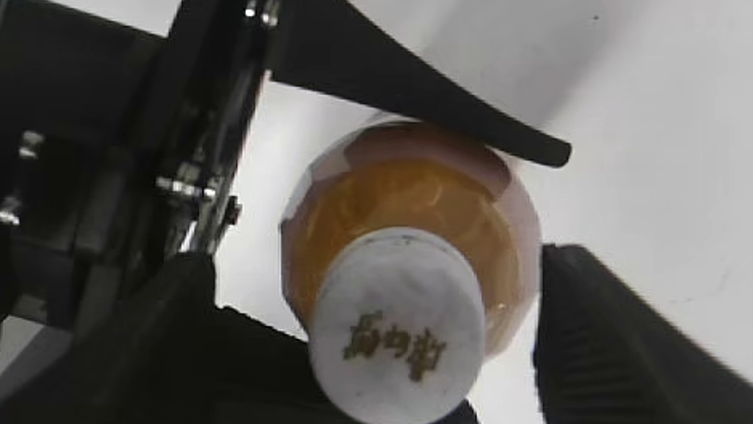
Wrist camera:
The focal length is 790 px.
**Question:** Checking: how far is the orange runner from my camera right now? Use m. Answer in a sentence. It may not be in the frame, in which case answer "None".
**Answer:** None

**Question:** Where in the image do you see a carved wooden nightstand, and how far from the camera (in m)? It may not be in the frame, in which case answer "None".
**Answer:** None

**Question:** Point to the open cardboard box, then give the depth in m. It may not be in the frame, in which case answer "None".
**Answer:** None

